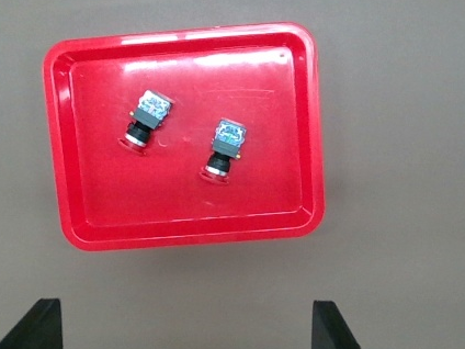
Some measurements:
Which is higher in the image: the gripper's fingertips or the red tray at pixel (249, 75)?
The red tray at pixel (249, 75).
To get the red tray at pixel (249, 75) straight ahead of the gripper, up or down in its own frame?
Up.
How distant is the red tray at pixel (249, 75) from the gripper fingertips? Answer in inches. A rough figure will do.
16 inches.
